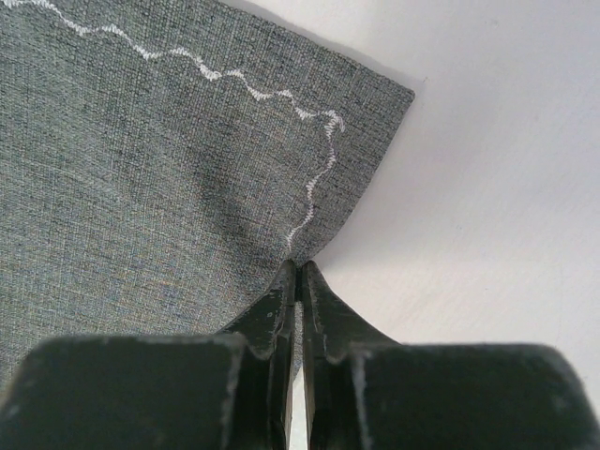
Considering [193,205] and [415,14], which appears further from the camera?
[193,205]

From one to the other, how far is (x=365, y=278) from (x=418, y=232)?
29 mm

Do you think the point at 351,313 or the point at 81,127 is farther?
the point at 81,127

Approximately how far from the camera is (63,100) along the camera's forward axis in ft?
0.405

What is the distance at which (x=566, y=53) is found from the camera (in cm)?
11.5

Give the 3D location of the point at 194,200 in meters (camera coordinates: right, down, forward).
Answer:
(-0.041, -0.009, 0.138)

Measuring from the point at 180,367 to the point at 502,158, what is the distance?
0.436 ft

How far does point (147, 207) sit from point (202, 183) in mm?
25

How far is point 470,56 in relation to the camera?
116 mm

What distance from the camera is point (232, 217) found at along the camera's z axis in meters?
0.141

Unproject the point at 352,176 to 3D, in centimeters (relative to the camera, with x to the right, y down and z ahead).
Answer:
(1.8, -1.8, 13.3)

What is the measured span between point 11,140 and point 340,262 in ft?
0.427

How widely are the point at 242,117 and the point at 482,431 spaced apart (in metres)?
0.115

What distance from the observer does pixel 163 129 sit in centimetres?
12.7

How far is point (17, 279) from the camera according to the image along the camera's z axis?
0.516ft

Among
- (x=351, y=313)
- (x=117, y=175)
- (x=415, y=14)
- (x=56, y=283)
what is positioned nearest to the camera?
(x=351, y=313)

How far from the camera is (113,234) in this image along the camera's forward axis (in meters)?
0.146

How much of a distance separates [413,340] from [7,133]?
0.183 m

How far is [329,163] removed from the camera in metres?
0.131

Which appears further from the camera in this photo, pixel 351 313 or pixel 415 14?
pixel 415 14

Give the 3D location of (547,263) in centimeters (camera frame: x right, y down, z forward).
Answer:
(10.0, 1.6, 14.9)

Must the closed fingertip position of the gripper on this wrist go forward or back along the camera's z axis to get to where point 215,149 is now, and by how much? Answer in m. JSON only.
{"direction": "back", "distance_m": 0.020}

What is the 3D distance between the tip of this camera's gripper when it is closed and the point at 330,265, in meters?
0.013

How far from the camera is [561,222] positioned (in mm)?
141

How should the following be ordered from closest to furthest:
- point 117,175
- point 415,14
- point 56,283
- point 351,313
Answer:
point 351,313 → point 415,14 → point 117,175 → point 56,283

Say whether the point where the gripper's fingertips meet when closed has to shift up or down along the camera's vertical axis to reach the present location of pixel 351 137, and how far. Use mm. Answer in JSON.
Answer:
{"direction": "up", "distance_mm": 47}

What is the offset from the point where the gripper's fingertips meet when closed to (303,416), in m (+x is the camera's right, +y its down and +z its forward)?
(0.002, 0.085, 0.043)
